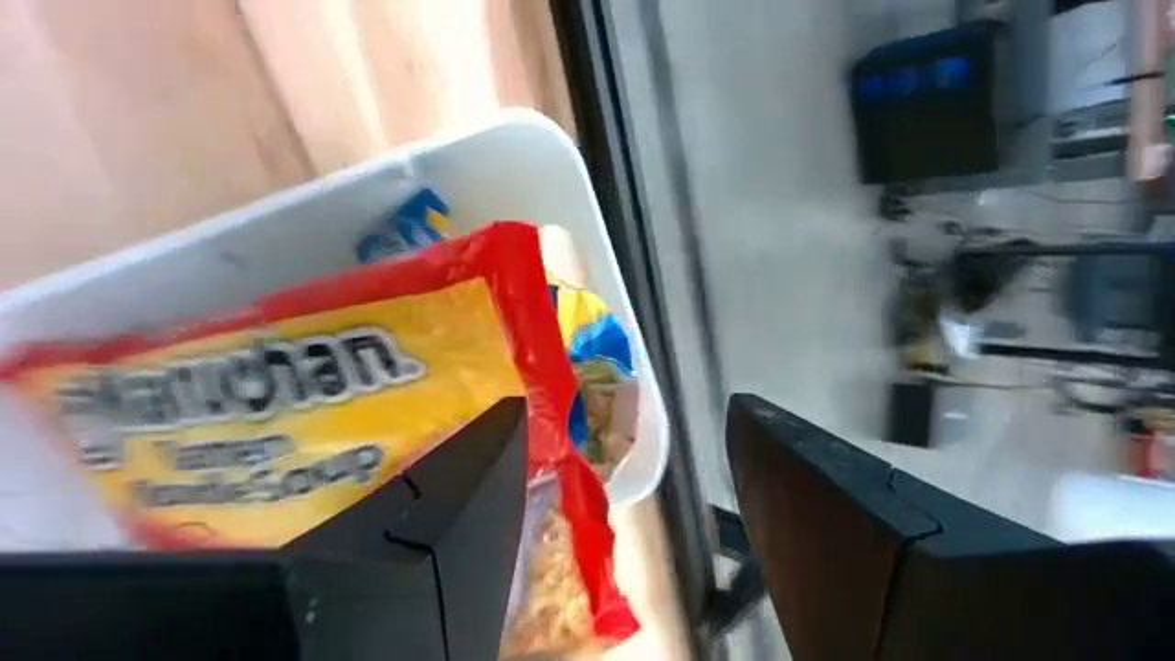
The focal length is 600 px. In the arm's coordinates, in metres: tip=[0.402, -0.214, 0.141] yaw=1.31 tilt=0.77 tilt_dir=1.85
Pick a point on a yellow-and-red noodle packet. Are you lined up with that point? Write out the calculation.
Yellow-and-red noodle packet: at (274, 432)
Going straight down, the gripper lands at: (555, 414)
Gap right in the image: about -0.047 m
Gap up in the image: about -0.004 m
Image right, in the arm's axes = (cos(yaw), sin(yaw)) = (cos(1.31), sin(1.31)) = (0.258, 0.966)
Image up, in the arm's axes = (-sin(yaw), cos(yaw)) = (-0.966, 0.258)
Move = gap right * image right + gap up * image up = -0.047 * (0.258, 0.966) + (-0.004) * (-0.966, 0.258) = (-0.008, -0.046) m
New position = tip + move = (0.402, -0.214) + (-0.008, -0.046) = (0.394, -0.260) m
Distance to move = sqrt((-0.008)^2 + (-0.046)^2) = 0.047 m
Lined up (within 0.02 m)? 0.047 >= 0.02, so no
